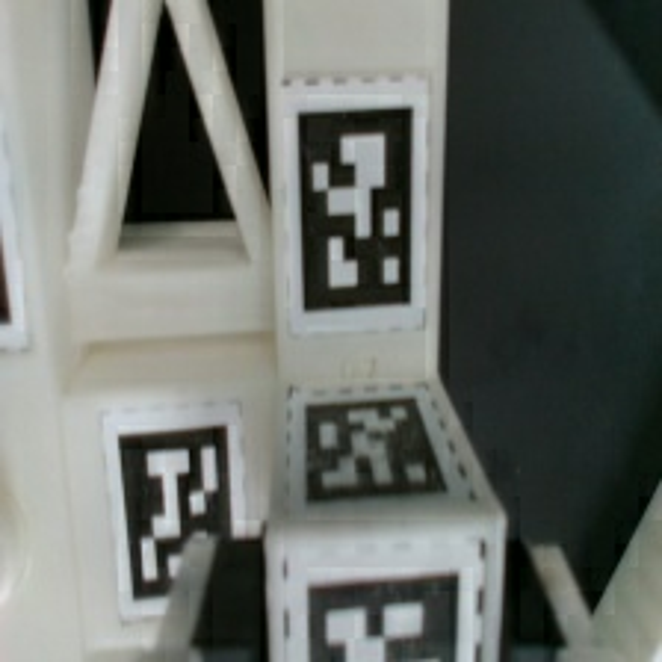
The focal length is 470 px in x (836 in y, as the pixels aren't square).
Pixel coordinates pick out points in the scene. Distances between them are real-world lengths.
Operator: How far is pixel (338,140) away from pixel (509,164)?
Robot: It's about 12.3 cm.
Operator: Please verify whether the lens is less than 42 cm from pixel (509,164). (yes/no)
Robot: yes
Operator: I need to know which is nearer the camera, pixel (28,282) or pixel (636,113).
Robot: Going with pixel (28,282).
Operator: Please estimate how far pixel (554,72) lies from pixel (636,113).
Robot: Around 3.7 cm, point to point.
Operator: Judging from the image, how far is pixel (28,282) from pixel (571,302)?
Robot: Just about 19.1 cm.
